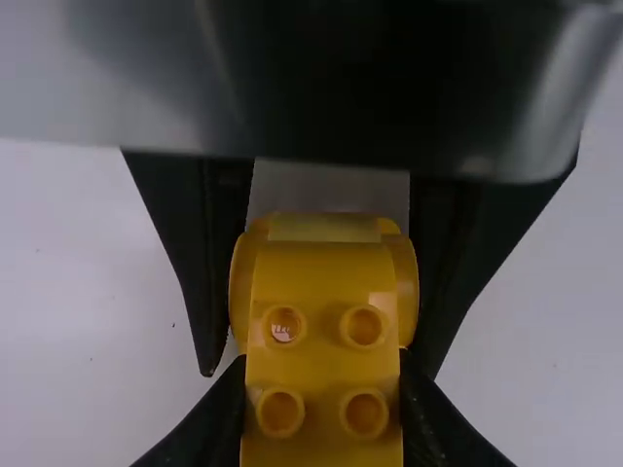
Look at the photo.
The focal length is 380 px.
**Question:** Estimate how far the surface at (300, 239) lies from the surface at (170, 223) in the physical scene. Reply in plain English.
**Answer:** Around 3 cm.

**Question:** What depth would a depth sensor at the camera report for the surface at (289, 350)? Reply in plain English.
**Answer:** I'd estimate 8 cm.

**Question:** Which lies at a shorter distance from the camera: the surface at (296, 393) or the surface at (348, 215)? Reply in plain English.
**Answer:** The surface at (296, 393) is closer.

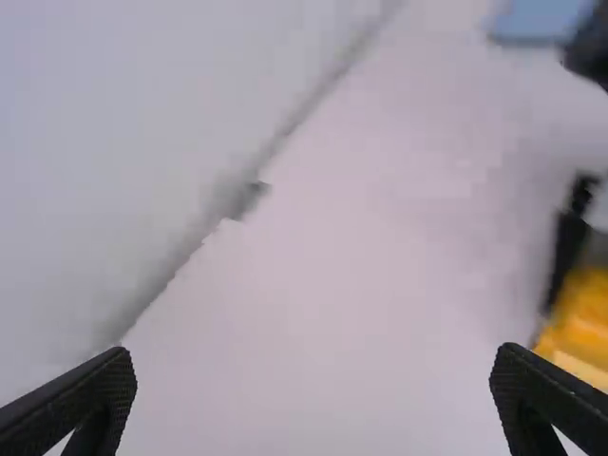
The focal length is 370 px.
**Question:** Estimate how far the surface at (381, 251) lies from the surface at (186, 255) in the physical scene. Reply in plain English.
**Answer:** Around 24 cm.

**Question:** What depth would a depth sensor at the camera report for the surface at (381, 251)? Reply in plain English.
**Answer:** I'd estimate 37 cm.

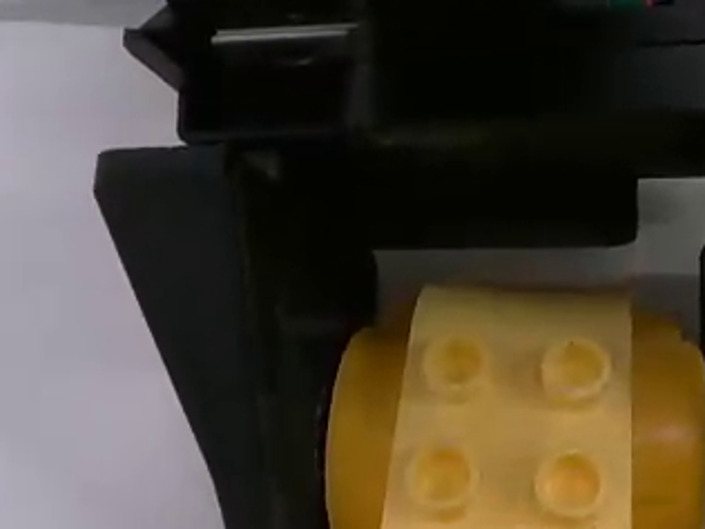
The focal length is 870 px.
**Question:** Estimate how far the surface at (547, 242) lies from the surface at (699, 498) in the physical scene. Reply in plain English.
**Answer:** Around 6 cm.

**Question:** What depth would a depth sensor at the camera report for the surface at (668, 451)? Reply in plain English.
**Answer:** I'd estimate 11 cm.

